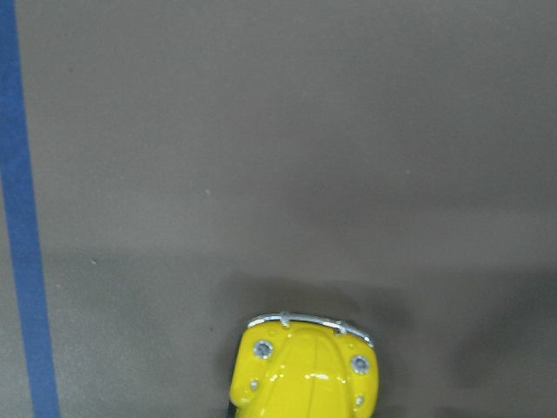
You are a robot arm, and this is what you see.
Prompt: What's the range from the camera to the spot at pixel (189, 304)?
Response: 14.4 centimetres.

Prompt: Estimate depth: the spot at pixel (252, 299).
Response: 14.4 centimetres.

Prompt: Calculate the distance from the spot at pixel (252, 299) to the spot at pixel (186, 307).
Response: 2.4 centimetres.

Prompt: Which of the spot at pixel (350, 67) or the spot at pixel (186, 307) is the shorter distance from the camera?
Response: The spot at pixel (350, 67).

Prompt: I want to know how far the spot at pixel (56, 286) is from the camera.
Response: 14.1 centimetres.

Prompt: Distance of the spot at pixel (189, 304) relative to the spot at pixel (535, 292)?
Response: 12.4 centimetres.

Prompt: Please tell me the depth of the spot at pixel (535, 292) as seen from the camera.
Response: 14.4 centimetres.

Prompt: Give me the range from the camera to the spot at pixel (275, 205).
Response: 13.3 centimetres.

